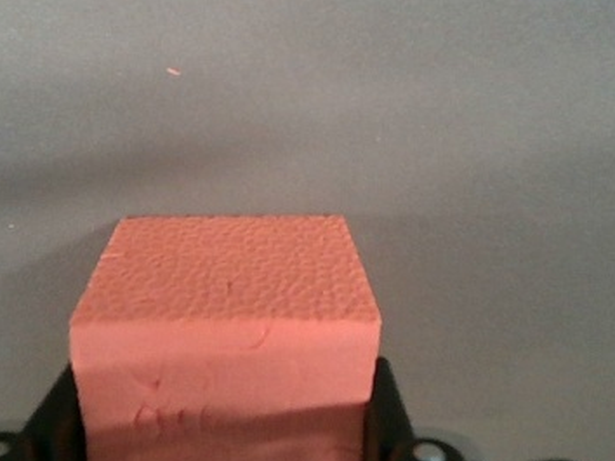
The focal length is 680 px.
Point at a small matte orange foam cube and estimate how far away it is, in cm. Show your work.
Pixel: (226, 333)
Endpoints: (80, 392), (369, 392)
Span in the image = 369 - 80 = 289 px
Actual span ≈ 5.6 cm
Depth = focal length · actual span / span in the image = 680 · 5.6 / 289 = 13.2 cm
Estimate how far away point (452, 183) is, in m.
0.181
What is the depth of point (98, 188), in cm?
17.7
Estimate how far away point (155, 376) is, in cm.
13.0
